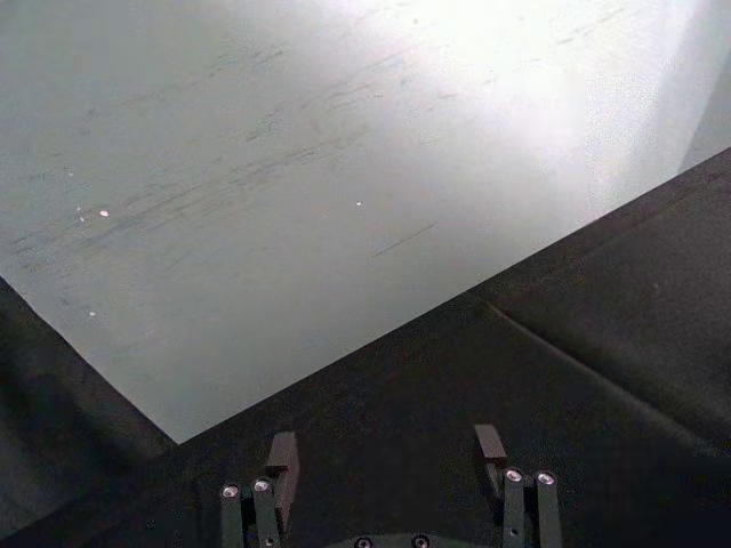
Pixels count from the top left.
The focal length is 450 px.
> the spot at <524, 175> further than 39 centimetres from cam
yes
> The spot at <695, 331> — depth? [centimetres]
30.0 centimetres.
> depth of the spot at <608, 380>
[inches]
11.5 inches.
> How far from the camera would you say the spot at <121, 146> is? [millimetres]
Close to 558 millimetres.
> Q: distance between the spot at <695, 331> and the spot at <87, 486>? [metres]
They're about 0.652 metres apart.
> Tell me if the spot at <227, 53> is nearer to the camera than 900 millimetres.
yes
